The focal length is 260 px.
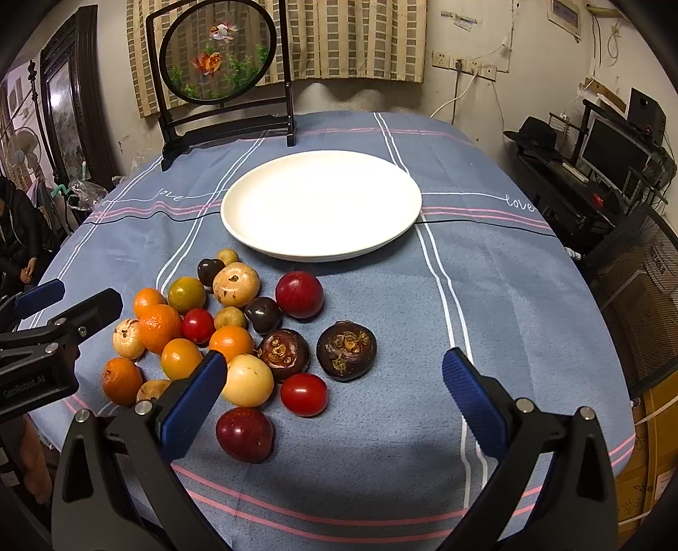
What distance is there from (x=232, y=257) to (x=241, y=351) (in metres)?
0.118

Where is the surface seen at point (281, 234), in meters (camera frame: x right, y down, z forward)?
(-0.065, -0.051, 0.303)

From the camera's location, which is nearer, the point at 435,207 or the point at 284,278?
the point at 284,278

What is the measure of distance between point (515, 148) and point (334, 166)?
130.4cm

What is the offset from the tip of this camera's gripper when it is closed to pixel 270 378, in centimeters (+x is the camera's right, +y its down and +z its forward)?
(-4.7, 3.4, 3.8)

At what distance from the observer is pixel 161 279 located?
0.257m

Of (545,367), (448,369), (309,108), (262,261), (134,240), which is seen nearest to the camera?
(448,369)

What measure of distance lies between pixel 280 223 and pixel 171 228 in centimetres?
17.7

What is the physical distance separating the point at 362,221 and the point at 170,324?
0.241m

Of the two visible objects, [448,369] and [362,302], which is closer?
[448,369]

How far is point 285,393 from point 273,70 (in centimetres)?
115.7

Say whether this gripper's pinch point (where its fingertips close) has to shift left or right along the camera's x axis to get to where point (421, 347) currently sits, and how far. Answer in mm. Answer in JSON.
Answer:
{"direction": "right", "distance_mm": 70}

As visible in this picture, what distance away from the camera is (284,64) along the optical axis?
0.441 meters

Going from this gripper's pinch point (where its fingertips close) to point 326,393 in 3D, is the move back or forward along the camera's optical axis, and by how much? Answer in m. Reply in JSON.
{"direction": "forward", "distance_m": 0.037}

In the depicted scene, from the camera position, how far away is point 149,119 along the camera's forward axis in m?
0.998

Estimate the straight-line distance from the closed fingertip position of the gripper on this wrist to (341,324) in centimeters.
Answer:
7.1

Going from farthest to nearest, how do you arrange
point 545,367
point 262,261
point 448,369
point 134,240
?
point 134,240
point 262,261
point 545,367
point 448,369

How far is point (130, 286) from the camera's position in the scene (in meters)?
0.257

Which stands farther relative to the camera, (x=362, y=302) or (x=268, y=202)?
(x=268, y=202)

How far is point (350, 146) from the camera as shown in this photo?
0.481 meters

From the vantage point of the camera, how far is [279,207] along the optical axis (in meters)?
0.342

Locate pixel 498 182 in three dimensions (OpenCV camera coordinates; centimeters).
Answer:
(29.6, -17.3, 38.5)

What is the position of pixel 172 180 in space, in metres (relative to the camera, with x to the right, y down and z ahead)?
(-0.348, -0.205, 0.448)

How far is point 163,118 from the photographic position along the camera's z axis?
473mm

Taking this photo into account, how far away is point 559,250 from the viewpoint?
0.271 m

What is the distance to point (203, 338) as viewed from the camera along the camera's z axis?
0.657ft

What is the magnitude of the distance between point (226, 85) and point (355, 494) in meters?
0.744
